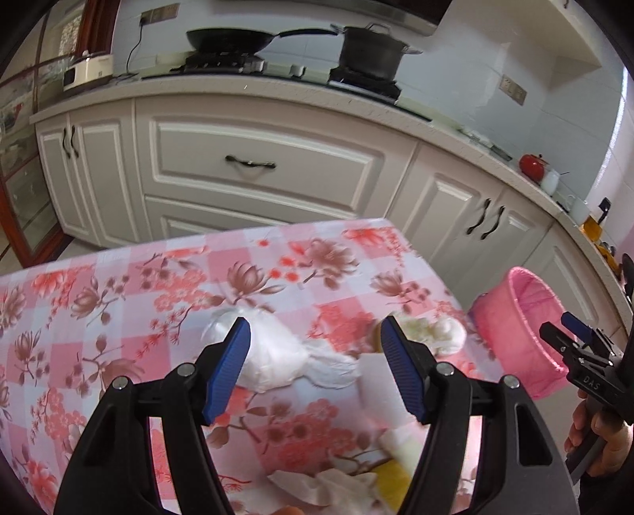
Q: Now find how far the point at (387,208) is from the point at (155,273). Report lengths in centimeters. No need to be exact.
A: Roughly 55 centimeters
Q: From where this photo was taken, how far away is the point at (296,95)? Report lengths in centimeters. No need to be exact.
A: Roughly 41 centimeters
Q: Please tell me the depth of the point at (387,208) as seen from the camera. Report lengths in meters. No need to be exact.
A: Roughly 0.61 meters
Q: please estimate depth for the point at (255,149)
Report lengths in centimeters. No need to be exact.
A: Roughly 53 centimeters
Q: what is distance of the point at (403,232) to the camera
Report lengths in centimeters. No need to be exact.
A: Roughly 66 centimeters
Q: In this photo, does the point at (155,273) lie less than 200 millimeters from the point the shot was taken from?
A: No
